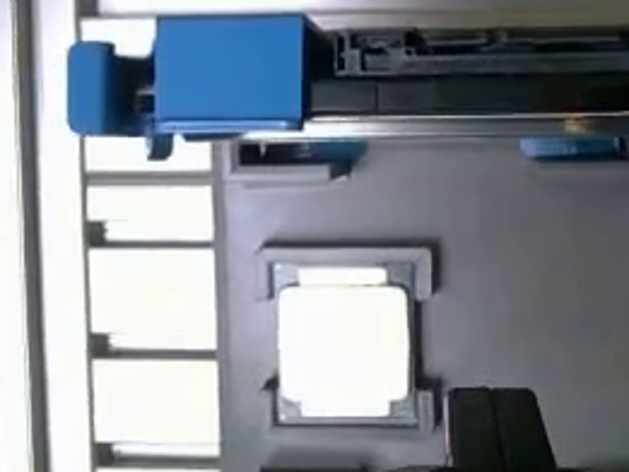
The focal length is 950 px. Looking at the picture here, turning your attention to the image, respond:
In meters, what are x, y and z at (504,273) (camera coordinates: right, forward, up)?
(0.064, 0.313, -0.012)

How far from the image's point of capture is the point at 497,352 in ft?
1.04

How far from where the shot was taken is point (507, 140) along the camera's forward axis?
307mm

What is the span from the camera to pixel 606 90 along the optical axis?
15.7 cm

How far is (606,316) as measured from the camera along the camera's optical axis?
0.31 meters

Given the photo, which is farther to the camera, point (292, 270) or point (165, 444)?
point (165, 444)

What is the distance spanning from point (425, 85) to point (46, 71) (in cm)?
21.1

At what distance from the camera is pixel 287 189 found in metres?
0.32

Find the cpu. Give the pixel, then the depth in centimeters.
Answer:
[345,350], 31.1 centimeters

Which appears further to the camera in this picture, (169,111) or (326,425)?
(326,425)

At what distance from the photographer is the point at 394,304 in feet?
1.01

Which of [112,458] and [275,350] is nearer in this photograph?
[275,350]

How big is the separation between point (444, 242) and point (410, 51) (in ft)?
0.52

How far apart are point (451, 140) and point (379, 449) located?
0.350 ft

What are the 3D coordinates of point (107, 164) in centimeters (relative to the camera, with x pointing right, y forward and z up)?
(-7.2, 34.0, 2.5)

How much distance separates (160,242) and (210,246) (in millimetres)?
19

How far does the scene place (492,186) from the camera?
310mm

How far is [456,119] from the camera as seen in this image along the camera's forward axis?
0.536 feet
